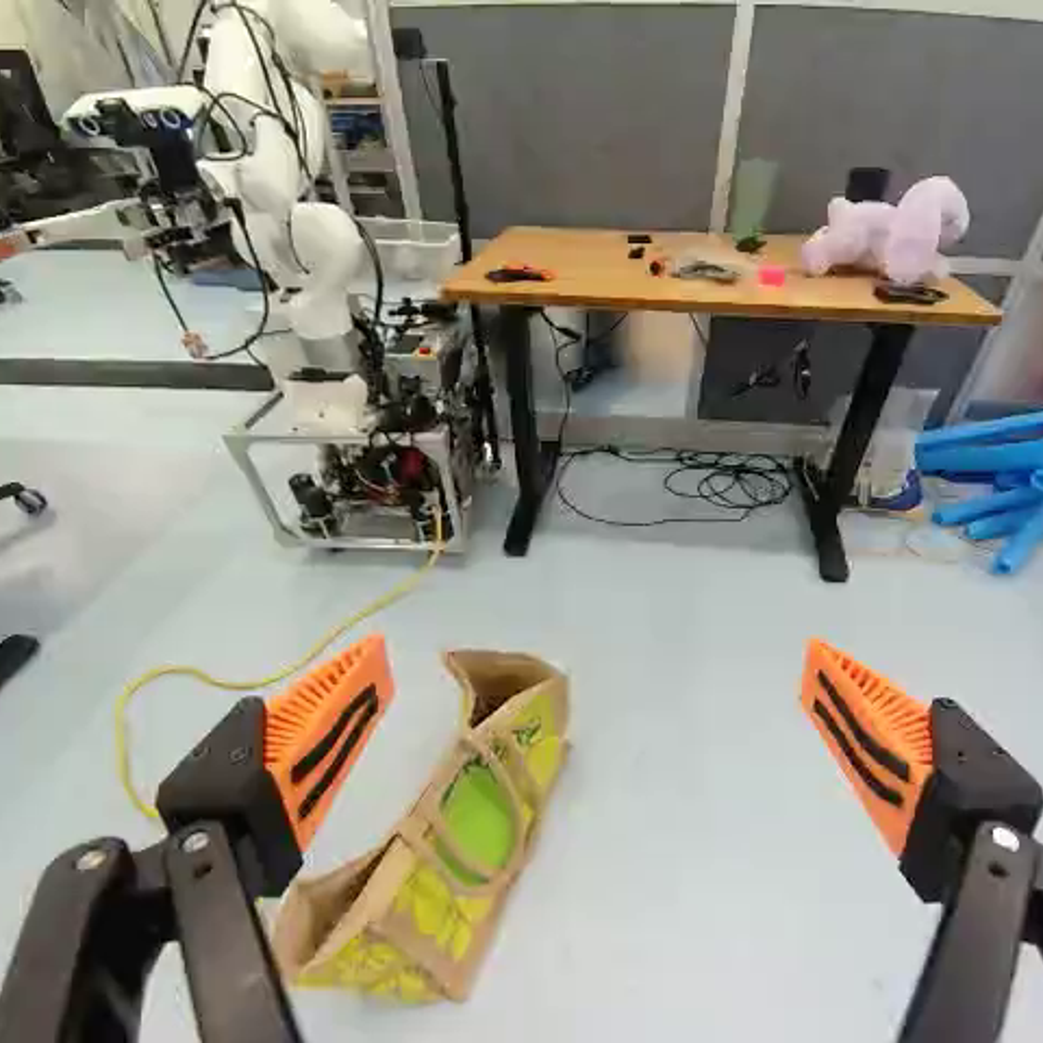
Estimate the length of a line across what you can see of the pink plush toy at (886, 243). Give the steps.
Real span ≈ 16.3 cm
Edge pixels: (878, 202), (895, 280)
Span in pixels = √((895 − 878)² + (280 − 202)²) = 80 px
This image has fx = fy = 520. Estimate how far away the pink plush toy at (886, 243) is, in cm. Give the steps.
Distance = focal length × real span / span in pixels = 520 × 16.3 / 80 = 106.0 cm
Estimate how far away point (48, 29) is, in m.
3.748
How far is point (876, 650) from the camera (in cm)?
120.6
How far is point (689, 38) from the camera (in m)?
1.148
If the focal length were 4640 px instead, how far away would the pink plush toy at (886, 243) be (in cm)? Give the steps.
Distance = focal length × real span / span in pixels = 4640 × 16.3 / 80 = 945.4 cm
